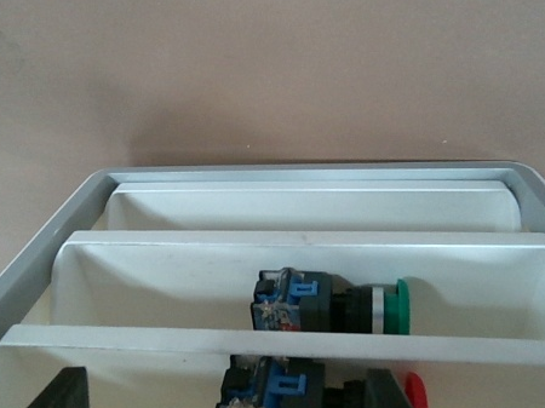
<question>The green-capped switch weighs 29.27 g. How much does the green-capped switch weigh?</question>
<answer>The green-capped switch weighs 29.27 g.</answer>
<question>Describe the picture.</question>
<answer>A white rack with a grey rim holds two push-button switches, one green and one red, lying on their sides, with dark gripper fingers at the bottom edge.</answer>
<question>what depth is the green-capped button @ (x=332, y=303) at
(in millimeters) Tell me briefly.</question>
<answer>Looks like 230 mm.</answer>
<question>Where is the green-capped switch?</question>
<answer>In the white rack's middle slot</answer>
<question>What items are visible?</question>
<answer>Two push-button switches, white slotted rack, gripper fingers</answer>
<question>Let me know the depth of point (x=80, y=296). (in millimeters) Tell me briefly.</question>
<answer>Maybe 256 mm.</answer>
<question>How far is point (x=327, y=388) from where the picture was taken, in millimeters? Tell me briefly.</question>
<answer>Somewhere near 181 mm.</answer>
